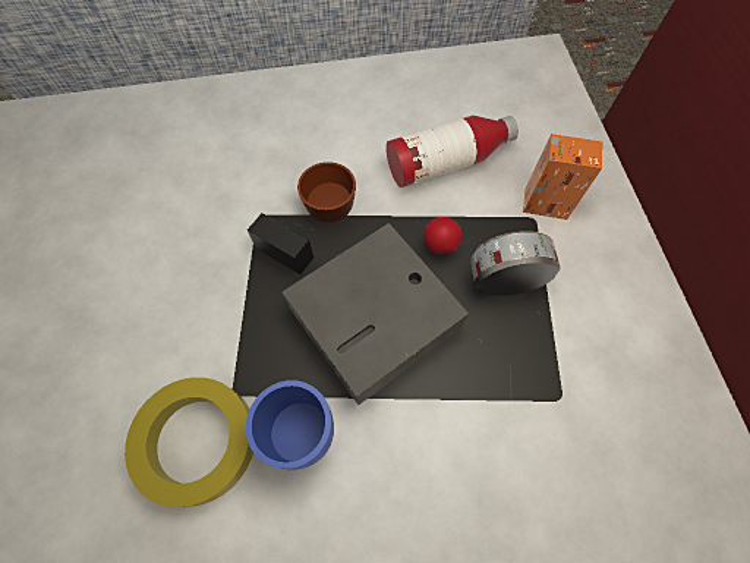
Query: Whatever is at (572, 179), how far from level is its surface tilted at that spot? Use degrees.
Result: About 90 deg
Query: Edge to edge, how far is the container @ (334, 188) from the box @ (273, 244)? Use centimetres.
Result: About 3.9 centimetres
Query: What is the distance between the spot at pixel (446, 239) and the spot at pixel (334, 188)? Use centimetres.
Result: About 16.0 centimetres
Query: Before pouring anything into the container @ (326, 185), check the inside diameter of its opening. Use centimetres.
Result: About 6.1 centimetres
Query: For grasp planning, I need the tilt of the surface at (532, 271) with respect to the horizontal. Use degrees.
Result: About 90 deg
